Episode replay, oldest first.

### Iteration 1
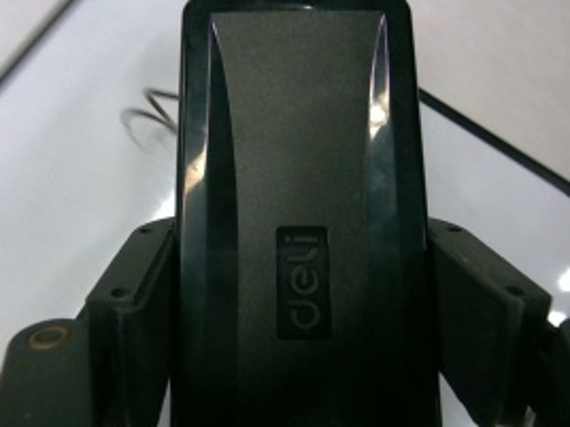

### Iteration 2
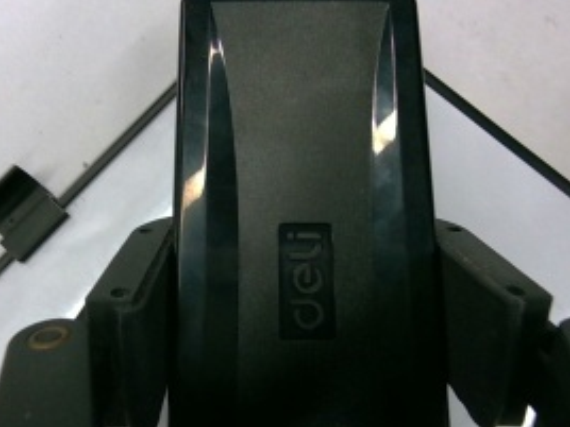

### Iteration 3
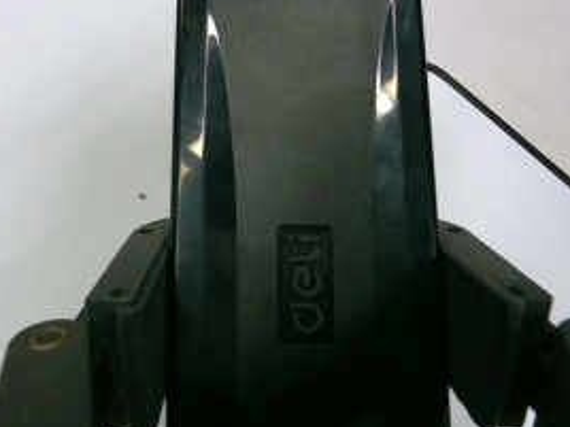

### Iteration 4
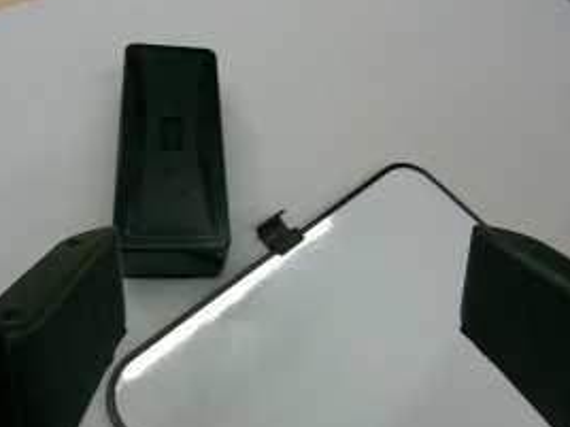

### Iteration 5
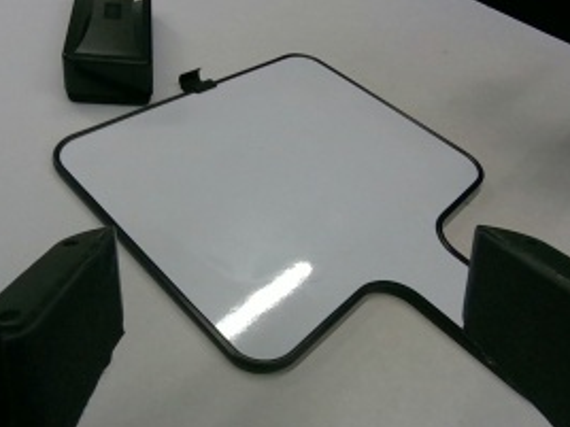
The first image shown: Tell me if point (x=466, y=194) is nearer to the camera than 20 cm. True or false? true
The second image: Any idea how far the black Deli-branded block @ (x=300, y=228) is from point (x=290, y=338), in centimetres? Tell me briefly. Straight line: 2 cm.
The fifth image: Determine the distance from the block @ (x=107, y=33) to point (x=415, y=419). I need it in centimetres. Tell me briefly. Somewhere around 26 cm.
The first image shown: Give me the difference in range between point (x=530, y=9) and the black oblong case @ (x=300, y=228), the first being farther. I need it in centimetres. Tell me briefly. My estimate is 6 cm.
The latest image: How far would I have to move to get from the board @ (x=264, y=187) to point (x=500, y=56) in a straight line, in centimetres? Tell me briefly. Roughly 32 cm.
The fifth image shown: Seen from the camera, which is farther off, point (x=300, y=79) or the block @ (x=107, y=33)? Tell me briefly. Point (x=300, y=79) is deeper.
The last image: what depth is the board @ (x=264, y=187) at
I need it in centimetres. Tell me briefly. Its depth is about 24 cm.
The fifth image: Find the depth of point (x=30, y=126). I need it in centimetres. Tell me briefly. The camera is 24 cm from point (x=30, y=126).
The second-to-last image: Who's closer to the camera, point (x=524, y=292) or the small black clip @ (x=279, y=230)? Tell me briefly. Closer: point (x=524, y=292)
